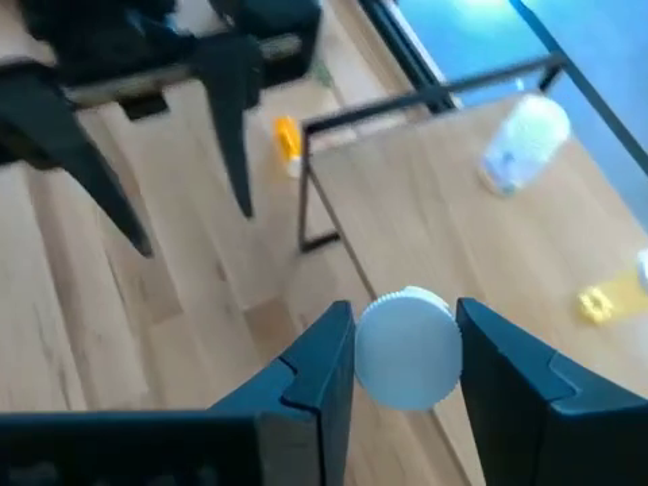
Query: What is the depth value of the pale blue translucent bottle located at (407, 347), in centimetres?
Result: 9.6
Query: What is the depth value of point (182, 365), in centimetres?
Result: 37.0
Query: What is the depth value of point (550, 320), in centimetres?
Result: 25.4
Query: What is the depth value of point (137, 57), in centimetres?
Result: 20.5
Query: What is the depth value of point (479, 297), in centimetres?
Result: 25.7
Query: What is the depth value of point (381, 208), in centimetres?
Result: 27.6
